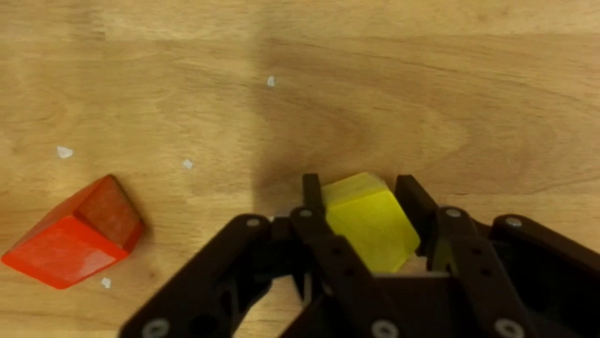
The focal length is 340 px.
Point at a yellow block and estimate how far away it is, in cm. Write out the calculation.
Location: (372, 227)
Opposite edges: (340, 179), (401, 267)
Size in the image = √((401 - 340)² + (267 - 179)²) = 107 px
True size ≈ 4.7 cm
Distance from the camera = focal length · true size / size in the image = 340 · 4.7 / 107 = 14.9 cm
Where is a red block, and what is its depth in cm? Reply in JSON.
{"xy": [71, 246], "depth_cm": 14.2}
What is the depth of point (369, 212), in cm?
13.7
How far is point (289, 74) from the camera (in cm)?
15.9
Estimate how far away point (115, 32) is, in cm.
16.0
